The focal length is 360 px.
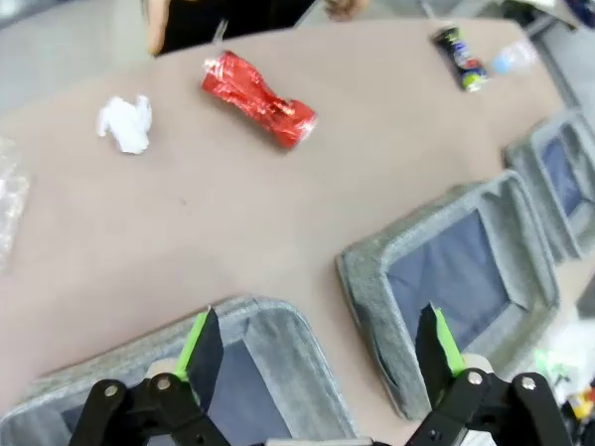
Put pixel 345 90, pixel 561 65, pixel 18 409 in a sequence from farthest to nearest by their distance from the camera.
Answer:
pixel 561 65 → pixel 345 90 → pixel 18 409

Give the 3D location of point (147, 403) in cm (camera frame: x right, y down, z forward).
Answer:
(-4.4, 5.3, 9.0)

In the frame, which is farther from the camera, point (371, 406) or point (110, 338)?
point (371, 406)

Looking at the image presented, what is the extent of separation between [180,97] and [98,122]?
0.308 feet

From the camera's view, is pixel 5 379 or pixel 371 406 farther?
pixel 371 406

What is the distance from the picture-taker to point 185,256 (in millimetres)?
338

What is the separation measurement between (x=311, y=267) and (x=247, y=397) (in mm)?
150

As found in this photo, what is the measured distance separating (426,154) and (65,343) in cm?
48.7

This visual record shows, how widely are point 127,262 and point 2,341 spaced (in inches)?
6.43

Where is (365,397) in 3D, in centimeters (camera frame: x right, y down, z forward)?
(7.6, 19.7, 37.0)

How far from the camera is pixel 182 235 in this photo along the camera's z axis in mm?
341

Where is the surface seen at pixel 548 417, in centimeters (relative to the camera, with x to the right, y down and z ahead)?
(6.7, 5.2, 6.9)

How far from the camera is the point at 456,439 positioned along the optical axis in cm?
7.0

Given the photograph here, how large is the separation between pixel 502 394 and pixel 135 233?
12.83 inches

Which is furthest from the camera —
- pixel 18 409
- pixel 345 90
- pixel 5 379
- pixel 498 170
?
pixel 498 170

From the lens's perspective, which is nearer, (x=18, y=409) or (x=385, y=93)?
(x=18, y=409)

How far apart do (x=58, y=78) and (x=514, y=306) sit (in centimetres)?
158.0

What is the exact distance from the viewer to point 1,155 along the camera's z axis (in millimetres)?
286

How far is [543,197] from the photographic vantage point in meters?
0.478

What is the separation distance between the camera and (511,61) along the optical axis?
0.554 m

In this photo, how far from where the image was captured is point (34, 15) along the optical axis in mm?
1119

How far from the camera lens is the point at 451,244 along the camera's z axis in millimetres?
444

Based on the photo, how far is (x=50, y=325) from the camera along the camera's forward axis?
278 millimetres
